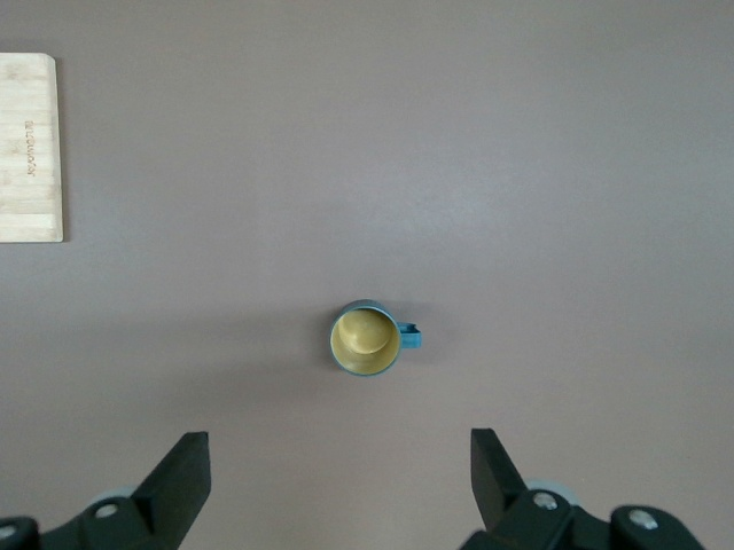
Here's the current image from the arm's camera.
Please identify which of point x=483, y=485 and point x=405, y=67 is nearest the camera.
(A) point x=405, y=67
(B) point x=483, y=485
(B)

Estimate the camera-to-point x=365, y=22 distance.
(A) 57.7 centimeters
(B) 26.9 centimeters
(A)

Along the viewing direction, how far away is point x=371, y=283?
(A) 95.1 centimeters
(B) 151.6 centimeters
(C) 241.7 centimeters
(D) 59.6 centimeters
(D)

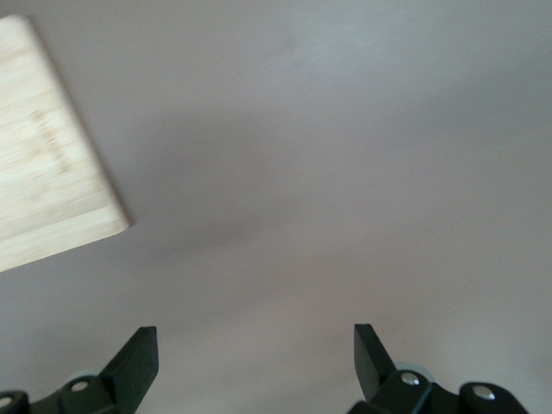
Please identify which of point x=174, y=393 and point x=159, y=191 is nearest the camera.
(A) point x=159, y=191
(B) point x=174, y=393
(A)

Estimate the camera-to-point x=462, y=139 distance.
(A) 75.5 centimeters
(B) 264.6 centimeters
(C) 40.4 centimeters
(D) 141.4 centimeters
(C)

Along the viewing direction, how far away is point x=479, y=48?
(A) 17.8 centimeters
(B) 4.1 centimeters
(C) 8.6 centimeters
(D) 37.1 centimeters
(D)

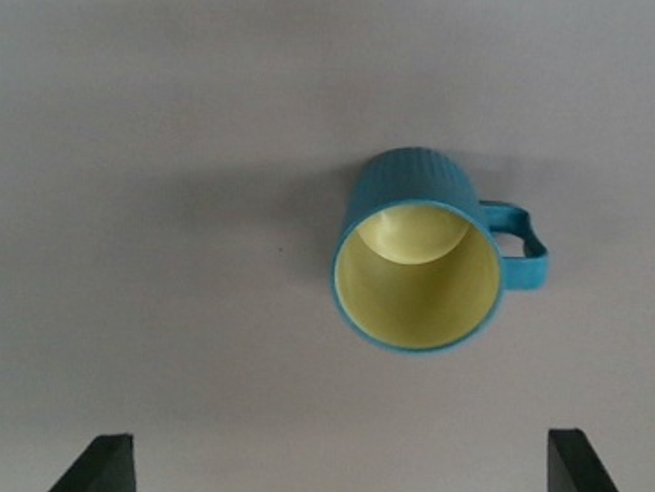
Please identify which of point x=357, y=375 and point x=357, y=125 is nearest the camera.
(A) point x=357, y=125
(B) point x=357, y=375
(A)

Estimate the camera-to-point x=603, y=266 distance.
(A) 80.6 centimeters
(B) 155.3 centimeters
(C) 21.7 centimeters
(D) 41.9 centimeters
(D)

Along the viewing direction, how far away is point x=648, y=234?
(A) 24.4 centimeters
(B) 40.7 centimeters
(B)

